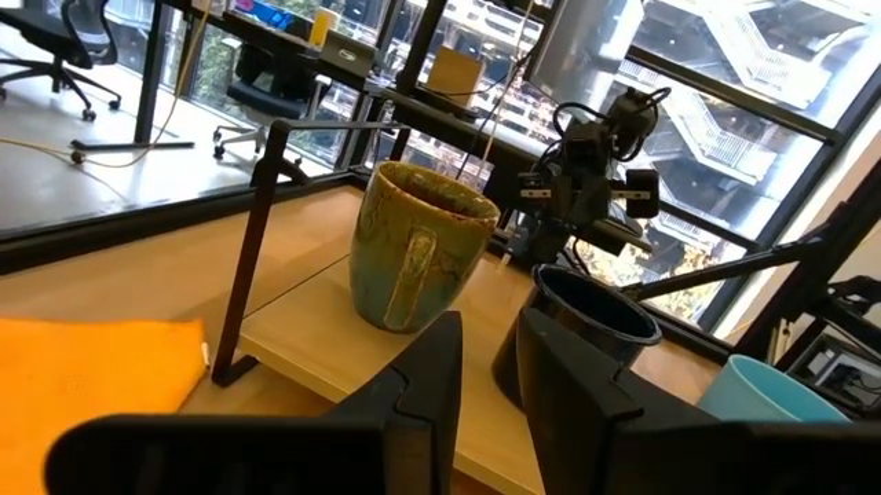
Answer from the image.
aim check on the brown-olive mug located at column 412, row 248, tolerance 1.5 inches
No.
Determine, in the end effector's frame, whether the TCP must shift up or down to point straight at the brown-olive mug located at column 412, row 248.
Down.
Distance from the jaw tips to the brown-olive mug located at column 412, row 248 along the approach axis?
About 17.9 centimetres.
